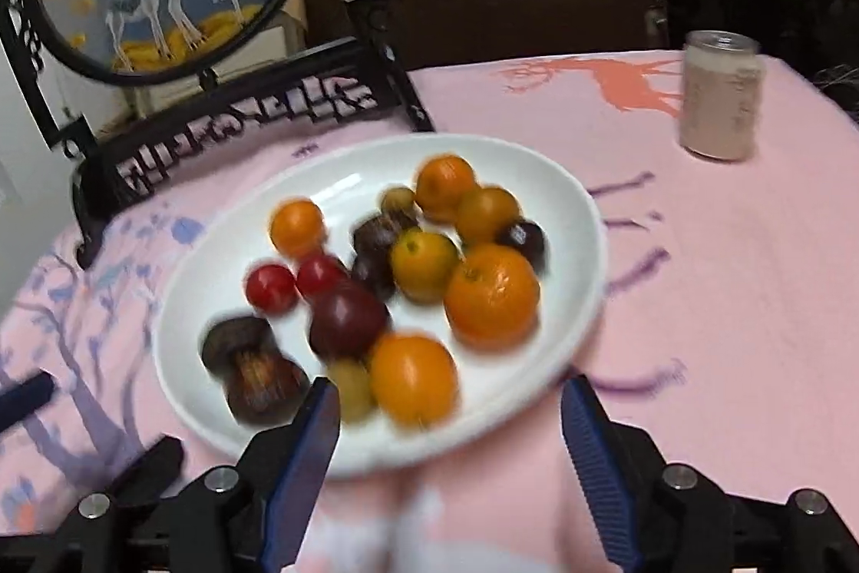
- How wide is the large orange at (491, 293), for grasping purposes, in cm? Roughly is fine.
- 4 cm
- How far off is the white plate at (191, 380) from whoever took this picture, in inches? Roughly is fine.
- 8 in
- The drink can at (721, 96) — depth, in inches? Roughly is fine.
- 11 in
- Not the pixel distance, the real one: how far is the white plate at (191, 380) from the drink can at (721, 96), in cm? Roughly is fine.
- 38 cm
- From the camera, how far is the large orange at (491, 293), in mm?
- 198 mm
